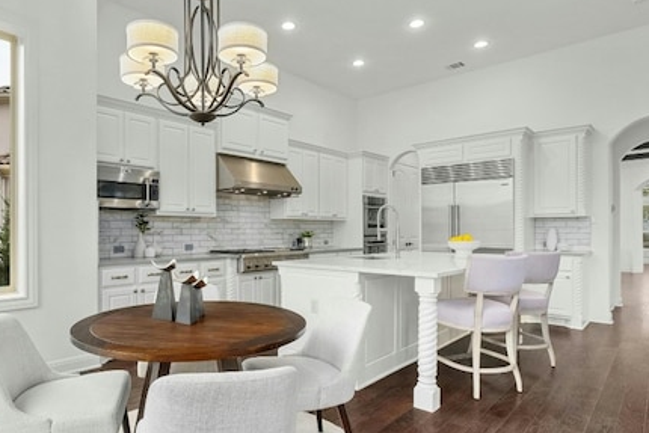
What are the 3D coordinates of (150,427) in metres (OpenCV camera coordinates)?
(-0.45, 0.55, 1.01)

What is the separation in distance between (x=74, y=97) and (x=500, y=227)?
16.8 feet

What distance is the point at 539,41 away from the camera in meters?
5.83

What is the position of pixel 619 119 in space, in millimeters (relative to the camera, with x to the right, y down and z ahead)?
(3465, -1115, 5746)

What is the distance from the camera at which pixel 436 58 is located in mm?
6161

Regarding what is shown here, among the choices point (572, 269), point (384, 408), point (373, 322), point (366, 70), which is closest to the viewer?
point (384, 408)

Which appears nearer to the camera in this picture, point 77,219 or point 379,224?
point 77,219

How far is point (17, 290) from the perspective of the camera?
2.88 meters

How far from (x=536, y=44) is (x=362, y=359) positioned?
15.9 ft

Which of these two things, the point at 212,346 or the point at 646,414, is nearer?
the point at 212,346

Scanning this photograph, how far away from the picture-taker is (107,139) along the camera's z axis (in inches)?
152

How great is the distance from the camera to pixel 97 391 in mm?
1579

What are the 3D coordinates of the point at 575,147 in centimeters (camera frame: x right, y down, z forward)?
(299, -80, 572)

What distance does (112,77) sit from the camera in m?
4.11

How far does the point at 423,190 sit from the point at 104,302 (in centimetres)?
465

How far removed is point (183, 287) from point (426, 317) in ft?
5.33

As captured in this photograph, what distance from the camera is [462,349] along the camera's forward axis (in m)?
4.07

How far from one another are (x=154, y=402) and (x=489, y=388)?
2.82 m

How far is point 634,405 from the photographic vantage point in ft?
9.69

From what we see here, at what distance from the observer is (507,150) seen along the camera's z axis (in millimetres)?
5843

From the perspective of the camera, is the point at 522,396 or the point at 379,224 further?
the point at 379,224

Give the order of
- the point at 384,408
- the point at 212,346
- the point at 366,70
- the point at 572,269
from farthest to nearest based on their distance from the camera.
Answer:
the point at 366,70 > the point at 572,269 > the point at 384,408 > the point at 212,346

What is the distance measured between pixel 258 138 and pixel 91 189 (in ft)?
8.27
